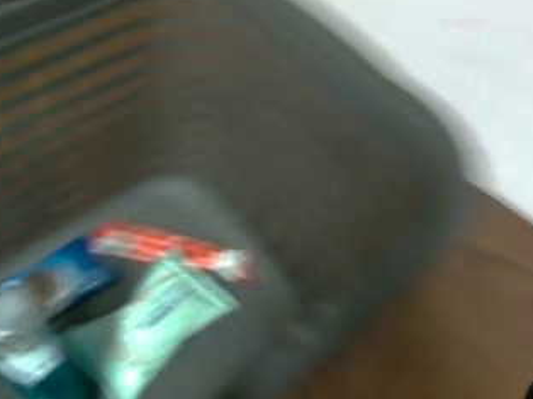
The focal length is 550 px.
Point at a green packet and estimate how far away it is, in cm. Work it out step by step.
Position in the image: (123, 345)
Edge pixels: (92, 376), (202, 272)
Apparent size = sqrt((202 - 92)**2 + (376 - 272)**2) = 151 px
Actual size ~ 12.8 cm
Distance from the camera = focal length * actual size / apparent size = 550 * 12.8 / 151 = 46.6 cm
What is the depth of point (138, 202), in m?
0.56
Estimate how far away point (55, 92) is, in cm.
40.7
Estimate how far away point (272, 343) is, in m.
0.49
